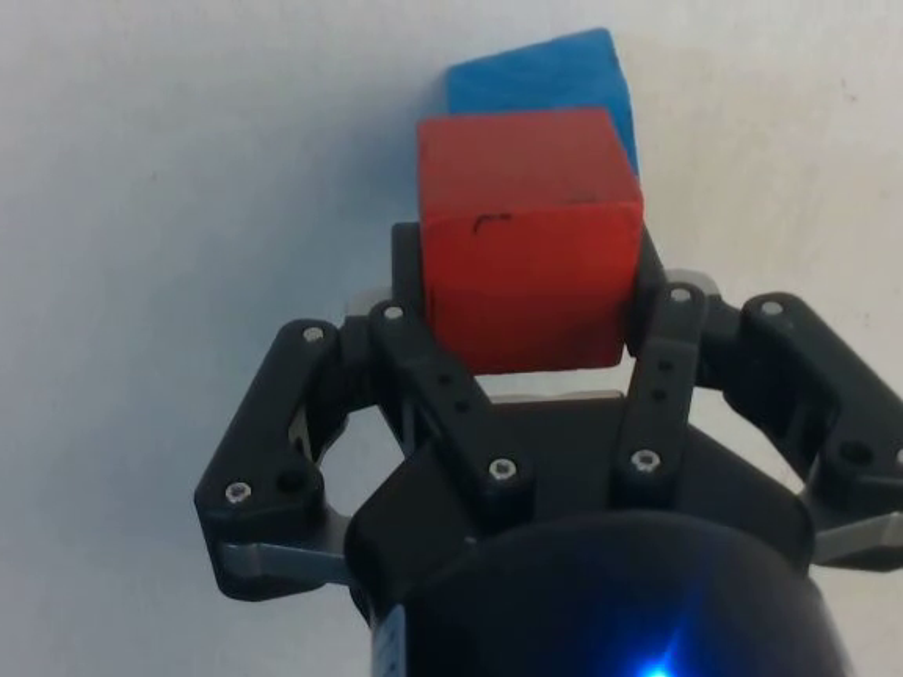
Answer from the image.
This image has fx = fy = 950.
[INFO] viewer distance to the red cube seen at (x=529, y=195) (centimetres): 18.7
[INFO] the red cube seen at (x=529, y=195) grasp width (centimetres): 4.3
